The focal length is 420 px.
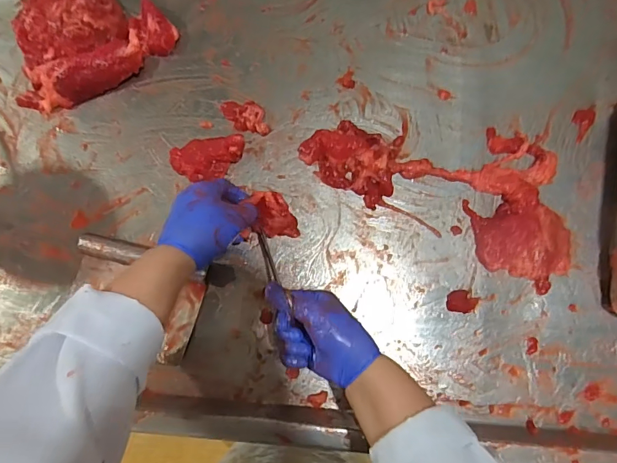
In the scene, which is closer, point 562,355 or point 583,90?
point 562,355

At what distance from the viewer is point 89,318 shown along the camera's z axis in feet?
1.031

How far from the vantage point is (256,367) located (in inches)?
19.09

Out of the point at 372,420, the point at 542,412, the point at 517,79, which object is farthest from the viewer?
the point at 517,79

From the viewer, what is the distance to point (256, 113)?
0.530 metres

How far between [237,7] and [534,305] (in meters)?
0.544

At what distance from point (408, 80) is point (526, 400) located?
0.422 metres

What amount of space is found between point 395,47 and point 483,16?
0.445 ft

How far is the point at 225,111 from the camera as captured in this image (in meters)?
0.539

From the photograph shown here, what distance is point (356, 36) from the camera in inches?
22.26

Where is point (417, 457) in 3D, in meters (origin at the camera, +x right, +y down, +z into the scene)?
(0.092, 0.191, 0.354)

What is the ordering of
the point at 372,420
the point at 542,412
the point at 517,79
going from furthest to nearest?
the point at 517,79 → the point at 542,412 → the point at 372,420

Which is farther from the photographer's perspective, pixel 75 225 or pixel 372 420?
pixel 75 225

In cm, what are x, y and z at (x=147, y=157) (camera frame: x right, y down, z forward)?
(-20.2, -9.2, 52.7)

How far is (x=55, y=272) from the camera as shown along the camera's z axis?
49.6cm

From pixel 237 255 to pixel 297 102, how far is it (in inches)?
8.39

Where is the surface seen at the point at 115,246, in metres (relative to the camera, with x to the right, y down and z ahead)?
(-0.224, 0.017, 0.486)

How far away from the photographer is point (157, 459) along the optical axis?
3.945 ft

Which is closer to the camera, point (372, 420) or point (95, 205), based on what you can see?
point (372, 420)

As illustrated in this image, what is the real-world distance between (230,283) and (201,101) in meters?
0.237

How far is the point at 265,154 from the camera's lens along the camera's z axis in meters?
0.531

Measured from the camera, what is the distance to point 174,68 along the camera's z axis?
0.550m

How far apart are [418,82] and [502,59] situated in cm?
11.9
